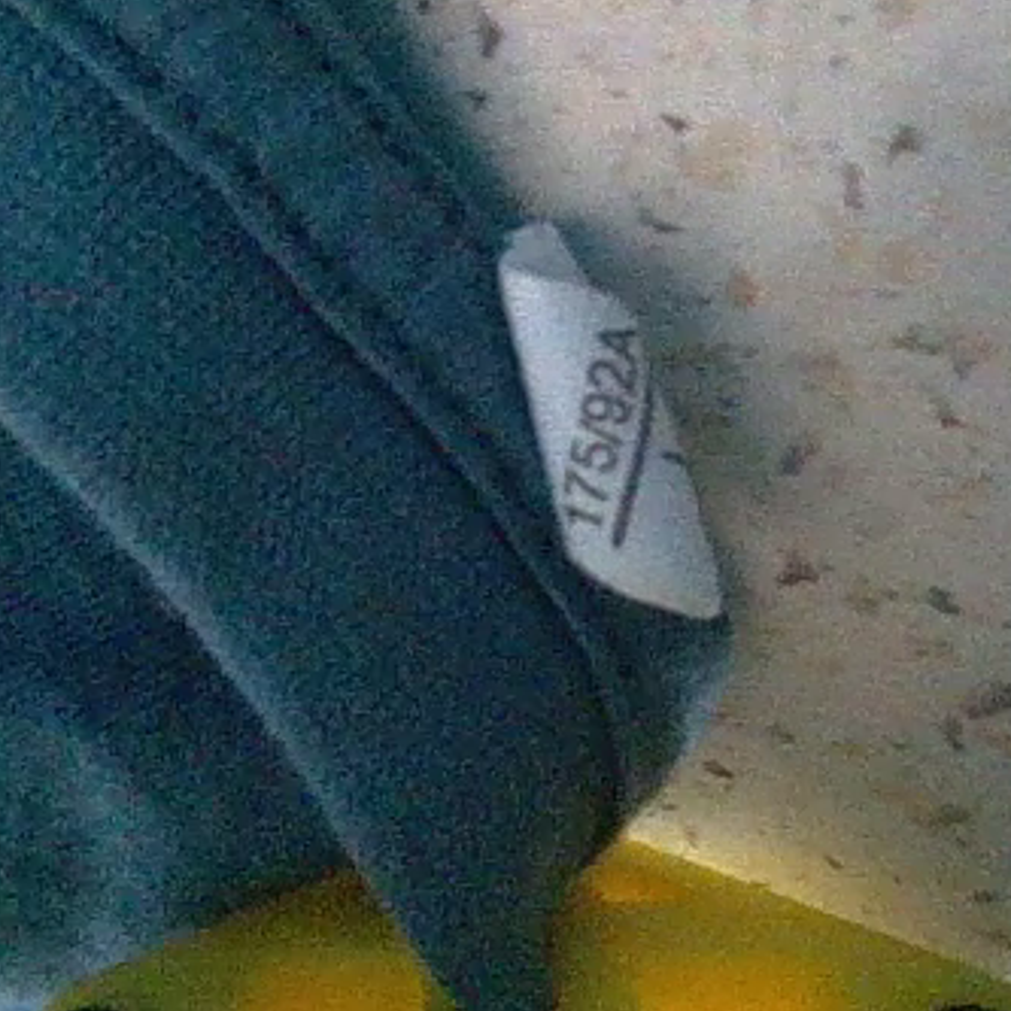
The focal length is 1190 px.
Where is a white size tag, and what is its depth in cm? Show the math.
Position in the image: (611, 432)
Endpoints: (535, 224), (658, 609)
Size in the image = √((658 − 535)² + (609 − 224)²) = 404 px
Physical size ≈ 2.3 cm
Distance = focal length × physical size ÷ size in the image = 1190 × 2.3 ÷ 404 = 6.8 cm
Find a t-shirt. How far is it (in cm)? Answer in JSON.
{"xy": [144, 308], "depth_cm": 6.0}
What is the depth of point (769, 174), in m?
0.058
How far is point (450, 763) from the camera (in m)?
0.065
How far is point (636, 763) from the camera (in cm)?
7.3
